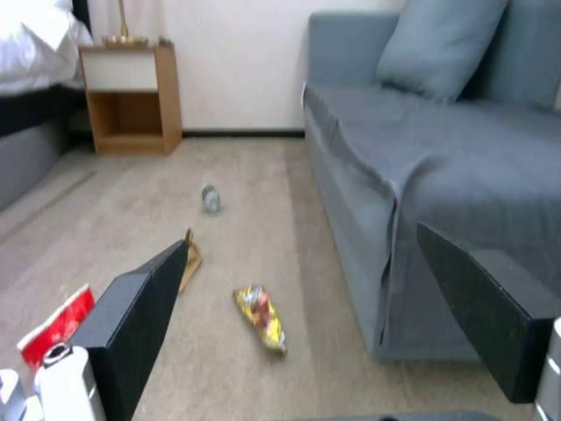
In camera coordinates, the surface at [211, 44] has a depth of 69.2 in.
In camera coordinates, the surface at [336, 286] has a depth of 30.0 in.
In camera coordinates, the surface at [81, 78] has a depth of 58.8 in.
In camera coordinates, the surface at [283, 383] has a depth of 21.3 in.
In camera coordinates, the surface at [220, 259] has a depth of 33.7 in.
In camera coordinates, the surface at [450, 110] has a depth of 35.3 in.
